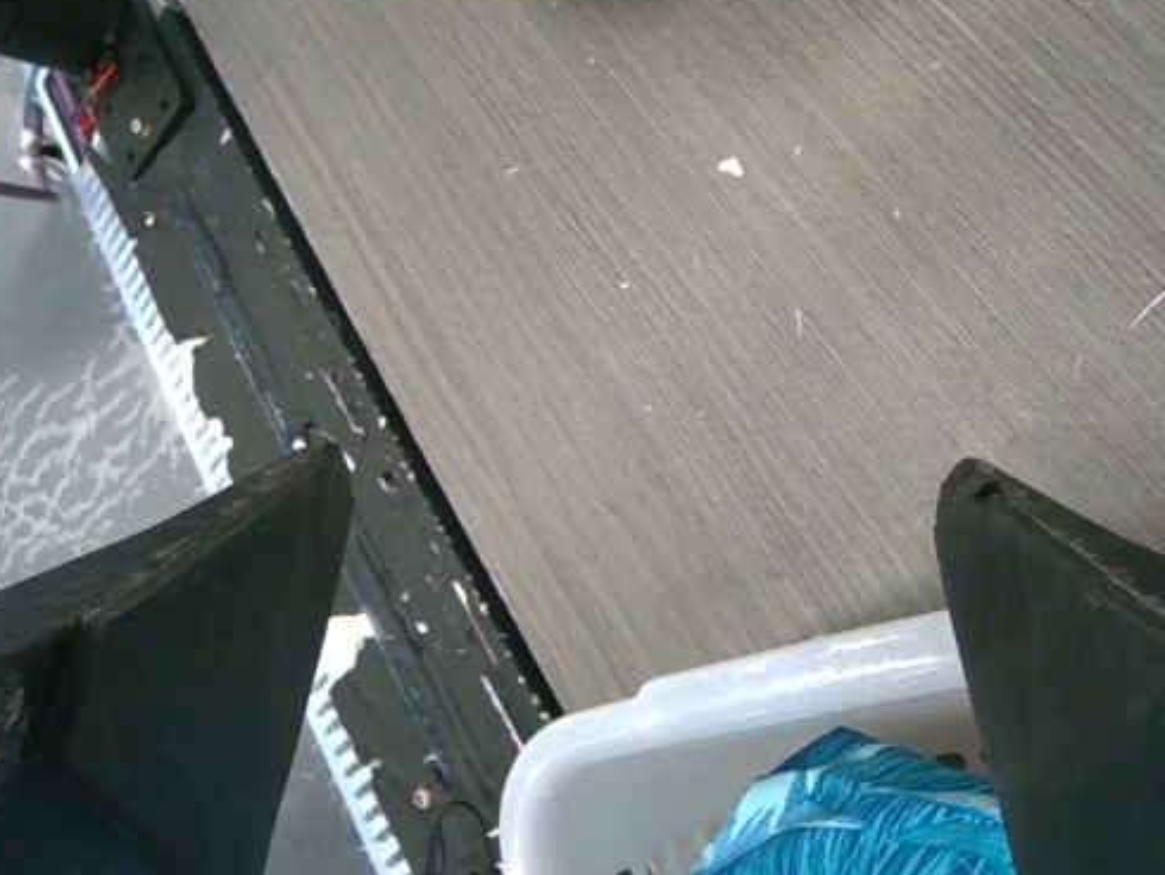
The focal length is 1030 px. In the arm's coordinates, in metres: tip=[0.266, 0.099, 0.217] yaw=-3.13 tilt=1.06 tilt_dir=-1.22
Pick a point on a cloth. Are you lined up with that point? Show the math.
Cloth: pixel (861, 833)
Where the gripper would land, going straight down: (975, 467)
Error right in the image ≈ -0.005 m
Error up in the image ≈ -0.084 m
Image right, in the arm's axes = (cos(yaw), sin(yaw)) = (cos(-3.13), sin(-3.13)) = (-1.000, -0.012)
Image up, in the arm's axes = (-sin(yaw), cos(yaw)) = (0.012, -1.000)
Move = error right · image right + error up · image up = -0.005 · (-1.000, -0.012) + (-0.084) · (0.012, -1.000) = (0.004, 0.084) m
New position = tip + move = (0.266, 0.099) + (0.004, 0.084) = (0.270, 0.183) m
Length of the move = √(0.004² + 0.084²) = 0.084 m
Lined up (within 0.02 m)? 0.084 ≥ 0.02, so no
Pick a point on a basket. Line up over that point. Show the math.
Basket: pixel (631, 773)
Where the gripper would land, going straight down: (975, 467)
Error right in the image ≈ -0.079 m
Error up in the image ≈ -0.086 m
Image right, in the arm's axes = (cos(yaw), sin(yaw)) = (cos(-3.13), sin(-3.13)) = (-1.000, -0.012)
Image up, in the arm's axes = (-sin(yaw), cos(yaw)) = (0.012, -1.000)
Move = error right · image right + error up · image up = -0.079 · (-1.000, -0.012) + (-0.086) · (0.012, -1.000) = (0.078, 0.087) m
New position = tip + move = (0.266, 0.099) + (0.078, 0.087) = (0.344, 0.186) m
Length of the move = √(0.078² + 0.087²) = 0.117 m
Already lined up (within 0.02 m)? 0.117 ≥ 0.02, so no
